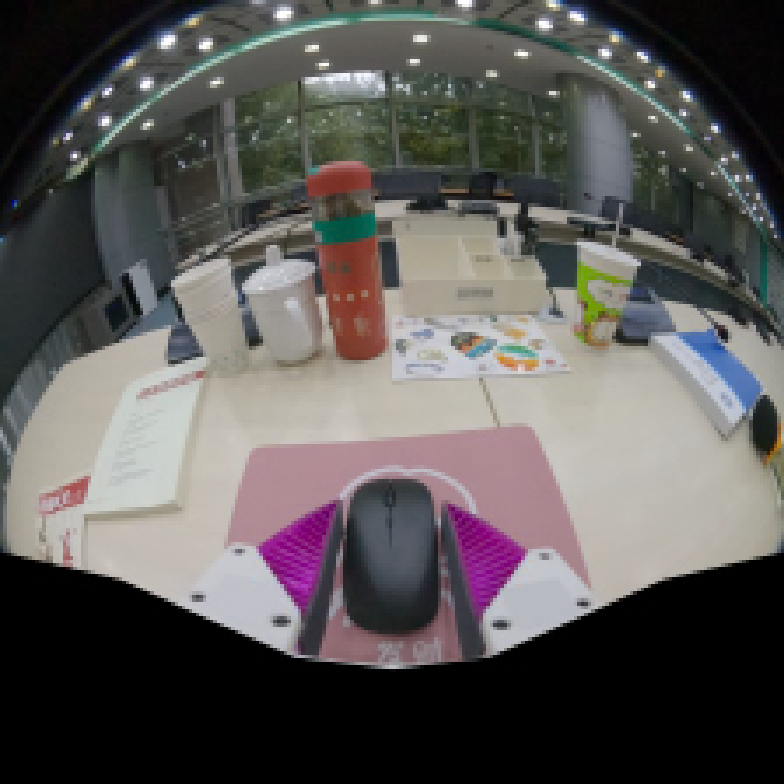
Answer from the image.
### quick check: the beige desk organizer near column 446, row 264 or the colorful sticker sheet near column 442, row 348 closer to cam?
The colorful sticker sheet

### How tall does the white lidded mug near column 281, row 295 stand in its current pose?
Around 4.7 in

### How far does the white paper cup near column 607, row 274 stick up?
Around 5.2 in

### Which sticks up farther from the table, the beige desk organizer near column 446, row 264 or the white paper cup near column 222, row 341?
The beige desk organizer

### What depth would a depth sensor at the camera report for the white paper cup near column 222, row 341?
Around 13.0 in

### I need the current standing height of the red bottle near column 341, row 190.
Around 8.4 in

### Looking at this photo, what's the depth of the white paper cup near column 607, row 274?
Around 10.6 in

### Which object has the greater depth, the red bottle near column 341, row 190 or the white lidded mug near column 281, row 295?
The white lidded mug

